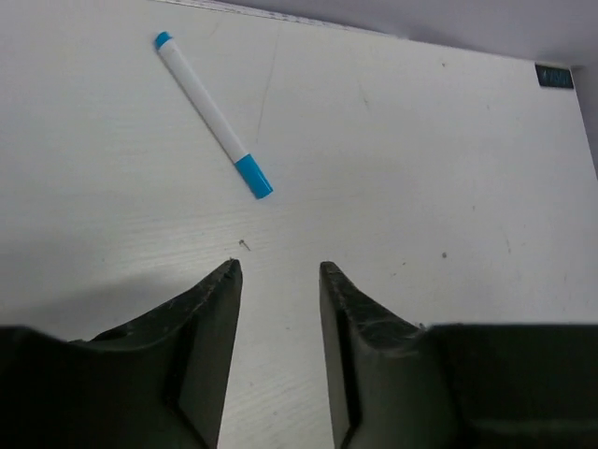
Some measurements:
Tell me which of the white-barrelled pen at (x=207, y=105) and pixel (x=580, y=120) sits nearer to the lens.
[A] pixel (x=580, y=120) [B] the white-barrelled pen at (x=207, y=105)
B

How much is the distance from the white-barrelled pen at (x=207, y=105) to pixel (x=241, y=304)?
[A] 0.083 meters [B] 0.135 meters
B

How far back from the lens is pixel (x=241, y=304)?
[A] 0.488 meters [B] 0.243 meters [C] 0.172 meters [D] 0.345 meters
B

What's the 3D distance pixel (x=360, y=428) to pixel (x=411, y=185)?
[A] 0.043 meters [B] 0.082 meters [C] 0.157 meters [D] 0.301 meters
D

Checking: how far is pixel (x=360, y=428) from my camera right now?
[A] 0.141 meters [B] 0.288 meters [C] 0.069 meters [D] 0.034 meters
C

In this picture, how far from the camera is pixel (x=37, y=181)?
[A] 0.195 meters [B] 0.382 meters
A

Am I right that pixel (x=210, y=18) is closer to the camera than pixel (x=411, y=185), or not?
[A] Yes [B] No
A

